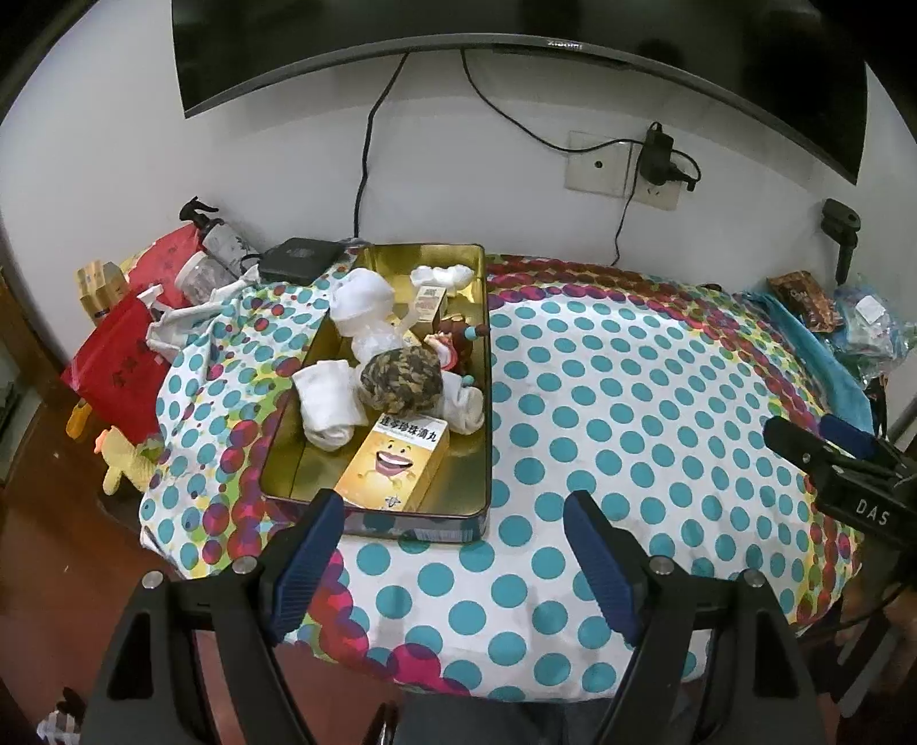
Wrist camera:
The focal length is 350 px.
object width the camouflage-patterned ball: 2.2 inches
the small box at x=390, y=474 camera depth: 9.2 inches
